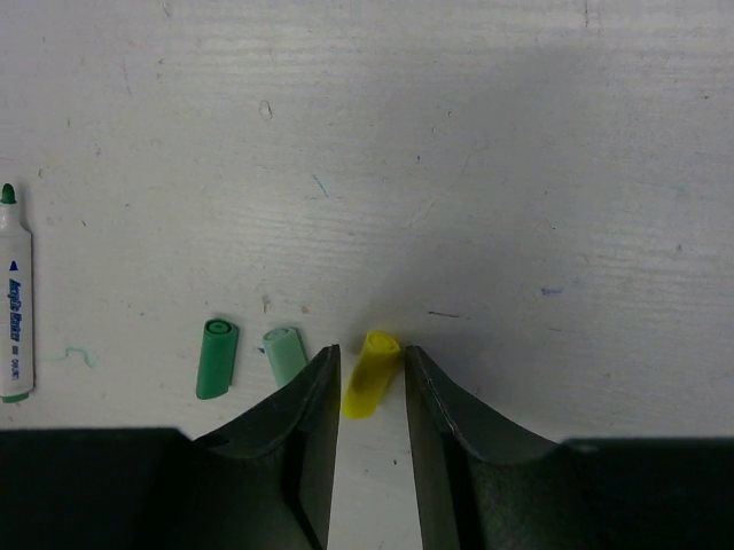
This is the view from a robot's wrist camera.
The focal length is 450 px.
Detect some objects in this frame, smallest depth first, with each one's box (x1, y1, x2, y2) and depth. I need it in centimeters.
1. light green marker cap: [263, 327, 307, 387], 15.9 cm
2. dark green marker cap: [196, 319, 240, 400], 16.4 cm
3. white marker pen: [0, 183, 34, 403], 19.5 cm

